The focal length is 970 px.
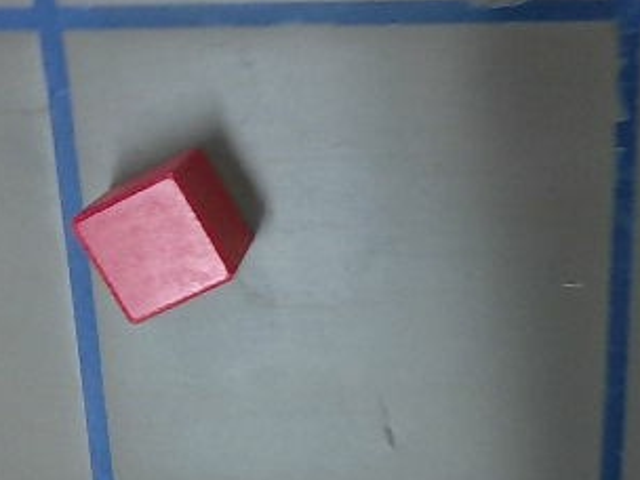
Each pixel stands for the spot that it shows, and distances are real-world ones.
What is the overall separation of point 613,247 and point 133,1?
0.20 metres

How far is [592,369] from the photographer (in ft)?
1.27

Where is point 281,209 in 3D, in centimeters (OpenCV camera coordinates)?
(-1.5, -1.2, 37.9)

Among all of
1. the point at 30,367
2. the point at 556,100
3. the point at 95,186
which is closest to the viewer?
the point at 556,100

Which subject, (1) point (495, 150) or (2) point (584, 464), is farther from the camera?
(2) point (584, 464)

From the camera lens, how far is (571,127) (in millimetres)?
357

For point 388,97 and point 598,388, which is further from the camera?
point 598,388

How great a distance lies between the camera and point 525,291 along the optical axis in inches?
14.97

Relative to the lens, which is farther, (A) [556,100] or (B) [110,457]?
(B) [110,457]

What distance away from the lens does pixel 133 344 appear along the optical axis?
1.330 feet

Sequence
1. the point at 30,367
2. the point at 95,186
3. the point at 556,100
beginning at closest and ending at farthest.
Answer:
the point at 556,100, the point at 95,186, the point at 30,367

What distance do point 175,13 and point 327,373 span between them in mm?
154

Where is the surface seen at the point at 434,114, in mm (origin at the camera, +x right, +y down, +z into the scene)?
(43, -47, 361)

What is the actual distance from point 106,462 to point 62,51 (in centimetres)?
17.6

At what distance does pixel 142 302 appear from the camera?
351 mm

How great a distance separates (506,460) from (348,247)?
0.11 meters

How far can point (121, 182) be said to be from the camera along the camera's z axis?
1.255ft

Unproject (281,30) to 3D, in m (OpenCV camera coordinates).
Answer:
(-0.014, -0.076, 0.357)

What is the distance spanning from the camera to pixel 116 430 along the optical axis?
1.376ft

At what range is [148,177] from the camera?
0.34 m

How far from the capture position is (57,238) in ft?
1.29

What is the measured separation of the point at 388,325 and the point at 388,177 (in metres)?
0.06

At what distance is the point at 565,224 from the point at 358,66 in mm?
99
